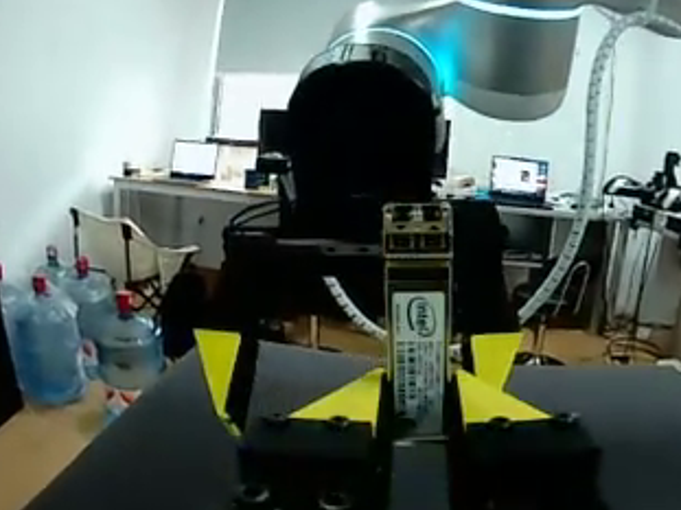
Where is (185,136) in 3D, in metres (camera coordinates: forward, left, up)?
(3.148, 1.153, 0.820)

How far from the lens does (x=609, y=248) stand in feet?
7.543

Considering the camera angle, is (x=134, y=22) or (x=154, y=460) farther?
(x=134, y=22)

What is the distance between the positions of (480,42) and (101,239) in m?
2.005

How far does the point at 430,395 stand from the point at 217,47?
333.6 centimetres

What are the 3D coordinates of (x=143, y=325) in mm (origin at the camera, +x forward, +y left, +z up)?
(1475, 681, -251)

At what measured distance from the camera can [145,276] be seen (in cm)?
203.1

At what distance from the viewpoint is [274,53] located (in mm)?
2889

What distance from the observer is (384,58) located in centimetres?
18.2

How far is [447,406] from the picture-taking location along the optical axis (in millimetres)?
103

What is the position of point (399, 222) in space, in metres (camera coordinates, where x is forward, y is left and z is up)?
(0.109, -0.014, 0.008)

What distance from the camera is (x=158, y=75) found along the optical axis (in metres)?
2.774

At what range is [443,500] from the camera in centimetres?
34.8

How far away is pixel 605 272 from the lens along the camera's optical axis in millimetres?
2327

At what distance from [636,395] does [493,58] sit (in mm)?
458

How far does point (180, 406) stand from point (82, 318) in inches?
57.49

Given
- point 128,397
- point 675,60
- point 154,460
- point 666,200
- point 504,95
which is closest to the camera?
point 504,95

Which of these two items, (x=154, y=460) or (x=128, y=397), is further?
(x=128, y=397)

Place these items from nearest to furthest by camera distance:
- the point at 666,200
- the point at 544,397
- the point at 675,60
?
the point at 544,397 → the point at 666,200 → the point at 675,60

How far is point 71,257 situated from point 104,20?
130.2 cm

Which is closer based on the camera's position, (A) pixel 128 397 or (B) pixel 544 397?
(B) pixel 544 397

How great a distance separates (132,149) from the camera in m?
2.667

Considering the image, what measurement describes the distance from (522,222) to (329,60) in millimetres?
2653
